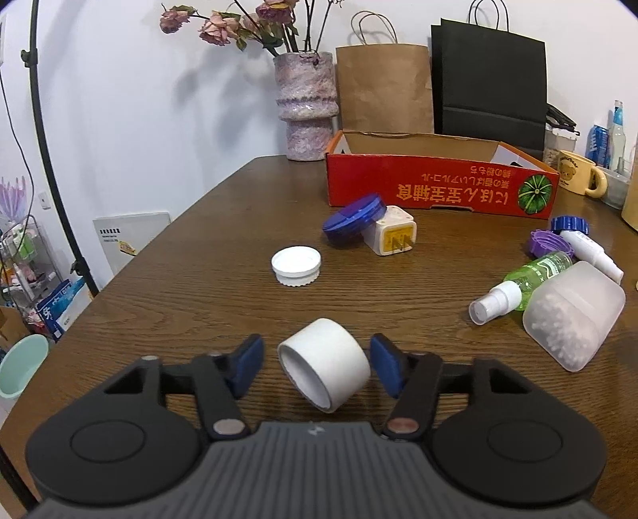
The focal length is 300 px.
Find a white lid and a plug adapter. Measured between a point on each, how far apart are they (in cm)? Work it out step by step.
White lid: pixel (296, 264), depth ≈ 24.2 cm
Plug adapter: pixel (393, 236), depth ≈ 26.3 cm
Difference in the image plane ≈ 9.0 cm
Depth difference = 26.3 − 24.2 = 2.1 cm
Distance = √(difference in the image plane² + depth difference²) = √(9.0² + 2.1²) = 9.2 cm
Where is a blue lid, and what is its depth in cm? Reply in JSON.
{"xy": [355, 218], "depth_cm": 26.0}
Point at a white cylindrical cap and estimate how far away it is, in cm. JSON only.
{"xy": [325, 369], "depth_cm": 12.6}
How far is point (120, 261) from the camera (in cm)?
102.3
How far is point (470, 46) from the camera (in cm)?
41.7
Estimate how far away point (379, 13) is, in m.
0.49
